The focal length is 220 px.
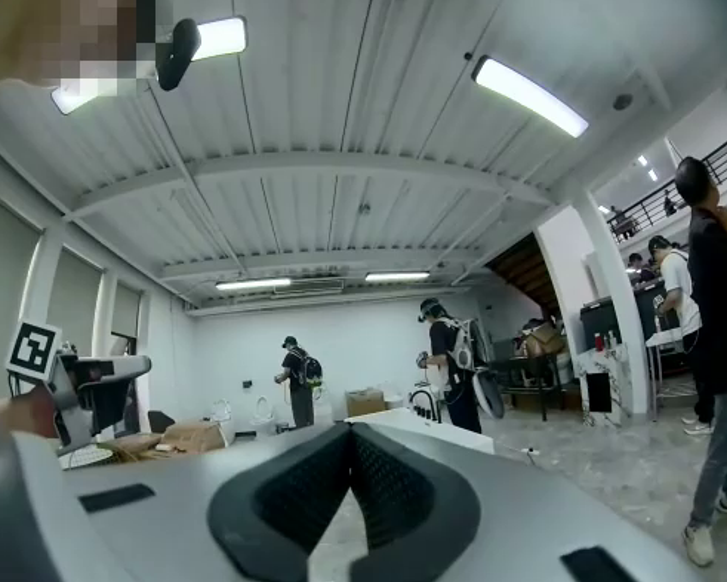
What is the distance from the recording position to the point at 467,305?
5306 mm

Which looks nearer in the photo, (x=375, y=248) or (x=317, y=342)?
(x=375, y=248)

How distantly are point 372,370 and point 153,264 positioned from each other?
4.330 metres

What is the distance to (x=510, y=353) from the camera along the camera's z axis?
3.390m

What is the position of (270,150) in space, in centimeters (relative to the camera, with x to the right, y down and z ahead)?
(-76.7, -120.1, 166.2)

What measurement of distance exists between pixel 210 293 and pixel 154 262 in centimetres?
149.8

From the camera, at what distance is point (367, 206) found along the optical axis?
260.5 centimetres

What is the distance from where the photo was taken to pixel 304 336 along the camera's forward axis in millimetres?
4347

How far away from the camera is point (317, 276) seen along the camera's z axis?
162.07 inches

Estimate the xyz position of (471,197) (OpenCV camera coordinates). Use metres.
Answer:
(1.367, -1.203, 2.633)

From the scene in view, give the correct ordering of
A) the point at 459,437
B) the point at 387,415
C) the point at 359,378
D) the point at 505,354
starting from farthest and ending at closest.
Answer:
the point at 359,378, the point at 505,354, the point at 387,415, the point at 459,437

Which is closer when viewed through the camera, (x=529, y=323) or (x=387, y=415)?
(x=387, y=415)

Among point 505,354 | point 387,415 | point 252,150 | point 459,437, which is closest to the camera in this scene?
point 459,437

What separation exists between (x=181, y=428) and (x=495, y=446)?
351.2 centimetres

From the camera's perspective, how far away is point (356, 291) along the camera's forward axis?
4.778 metres

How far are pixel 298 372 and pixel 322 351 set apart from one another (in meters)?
1.365

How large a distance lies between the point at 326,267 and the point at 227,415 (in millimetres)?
3261

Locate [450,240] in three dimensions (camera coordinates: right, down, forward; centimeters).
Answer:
(146.2, -86.1, 363.0)

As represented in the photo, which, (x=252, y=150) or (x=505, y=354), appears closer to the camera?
(x=252, y=150)

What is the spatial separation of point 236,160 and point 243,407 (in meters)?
4.127

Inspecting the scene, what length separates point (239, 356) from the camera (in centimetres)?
395.5

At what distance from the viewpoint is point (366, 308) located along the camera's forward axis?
15.743 feet

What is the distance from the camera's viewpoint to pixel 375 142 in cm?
179.5
